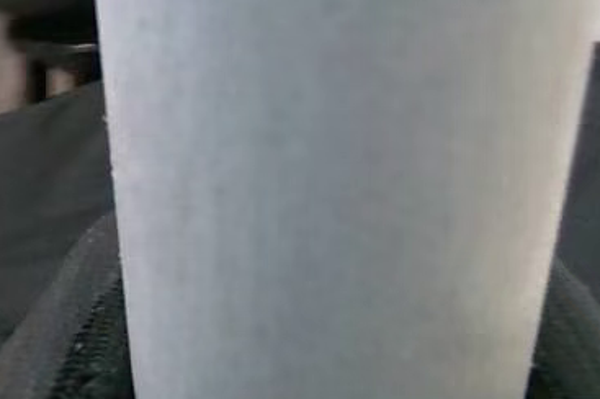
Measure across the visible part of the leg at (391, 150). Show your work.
Physical size ≈ 4.0 cm
Opposite edges: (111, 150), (573, 150)
Size in the image = 573 − 111 = 462 px
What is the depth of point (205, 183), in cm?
5.2
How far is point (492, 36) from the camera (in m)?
0.050
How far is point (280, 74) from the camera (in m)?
0.049
